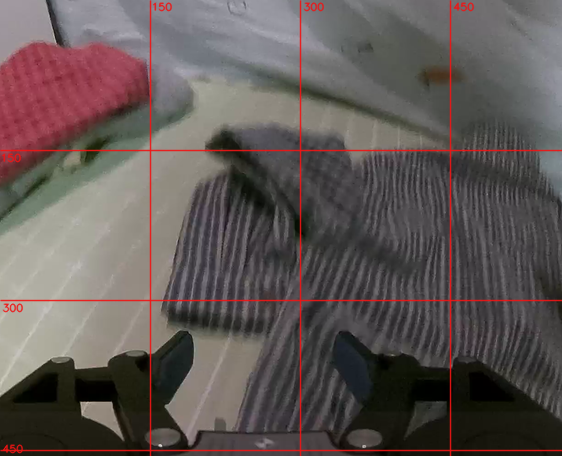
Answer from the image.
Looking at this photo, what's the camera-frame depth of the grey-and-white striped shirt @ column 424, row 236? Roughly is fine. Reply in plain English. The depth of the grey-and-white striped shirt @ column 424, row 236 is 327 mm.
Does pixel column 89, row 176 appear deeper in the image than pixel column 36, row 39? No
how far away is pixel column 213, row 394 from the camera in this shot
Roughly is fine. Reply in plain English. The camera is separated from pixel column 213, row 394 by 214 mm.
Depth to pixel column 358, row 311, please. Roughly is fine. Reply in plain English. The depth of pixel column 358, row 311 is 265 mm.
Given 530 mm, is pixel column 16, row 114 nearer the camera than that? Yes
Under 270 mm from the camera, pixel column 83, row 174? No
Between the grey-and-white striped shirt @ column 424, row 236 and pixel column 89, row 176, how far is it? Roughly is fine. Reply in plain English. From pixel column 89, row 176 to the grey-and-white striped shirt @ column 424, row 236 it is 375 mm.
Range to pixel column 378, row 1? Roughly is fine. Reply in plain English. In camera coordinates, pixel column 378, row 1 has a depth of 371 mm.
